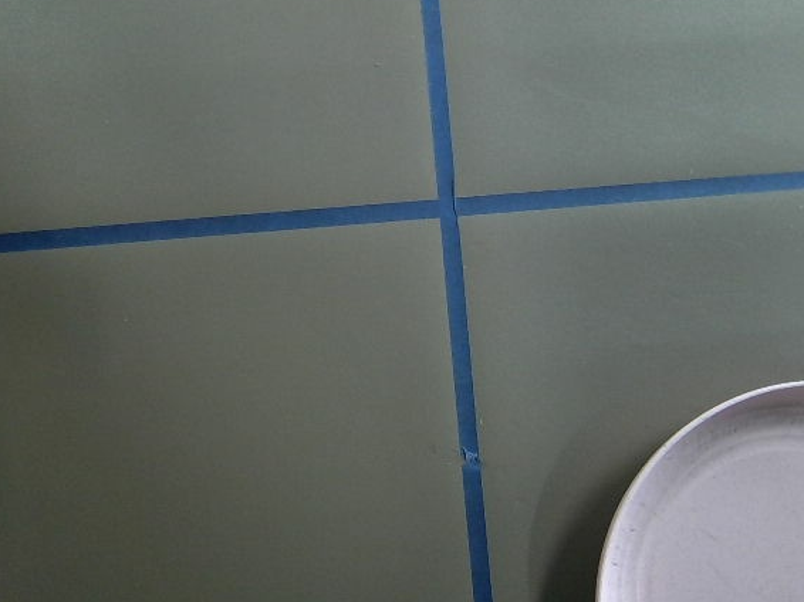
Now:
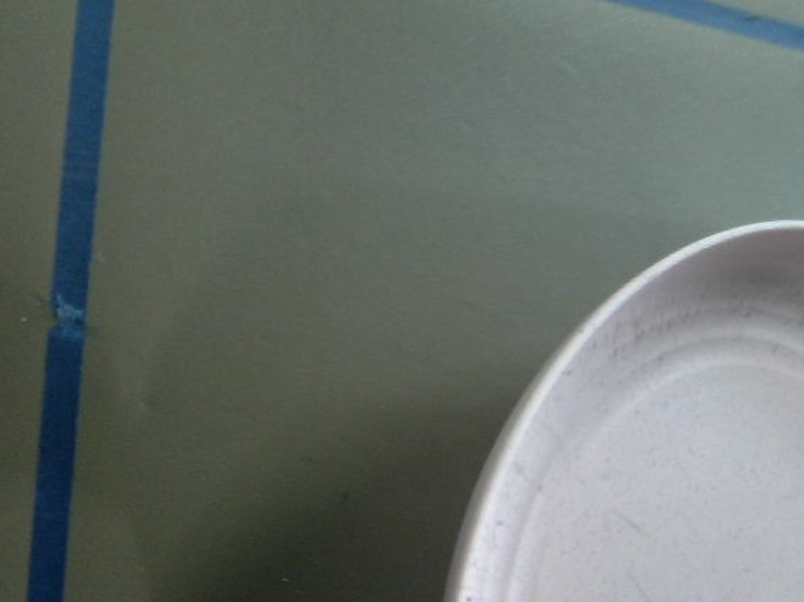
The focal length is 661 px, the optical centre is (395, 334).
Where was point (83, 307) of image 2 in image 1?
[477, 451]
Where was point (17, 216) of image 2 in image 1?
[436, 409]
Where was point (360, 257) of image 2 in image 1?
[624, 392]
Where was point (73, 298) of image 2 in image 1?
[471, 447]
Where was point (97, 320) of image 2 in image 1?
[485, 457]
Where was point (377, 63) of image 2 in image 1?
[613, 273]
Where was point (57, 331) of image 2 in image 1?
[466, 467]
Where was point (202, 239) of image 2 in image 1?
[532, 401]
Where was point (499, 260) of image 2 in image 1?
[713, 375]
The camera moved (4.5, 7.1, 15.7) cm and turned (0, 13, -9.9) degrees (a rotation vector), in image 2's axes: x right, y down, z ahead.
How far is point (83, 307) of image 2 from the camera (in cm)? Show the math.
Match in image 1: (477, 451)
Lens distortion: small
Corrected for the turn = (477, 451) rotated by (0, -13, 9.9) degrees = (306, 451)
Parallax in x = 306 − 83 = 223 px
Pixels from centre = 306 − 395 = -89 px
Depth = (focal length × move right − pixels from centre × move ahead) ÷ parallax = (661 × 4.5 − (-89) × 15.7) ÷ 223 = (2974.5 − (-1397.3)) ÷ 223 = 4371.8 ÷ 223 = 19.6 cm
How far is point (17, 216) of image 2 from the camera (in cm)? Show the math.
Match in image 1: (436, 409)
Lens distortion: small
Corrected for the turn = (436, 409) rotated by (0, -13, 9.9) degrees = (272, 403)
Parallax in x = 272 − 17 = 255 px
Pixels from centre = 272 − 395 = -123 px
Depth = (focal length × move right − pixels from centre × move ahead) ÷ parallax = (661 × 4.5 − (-123) × 15.7) ÷ 255 = (2974.5 − (-1931.1)) ÷ 255 = 4905.6 ÷ 255 = 19.2 cm
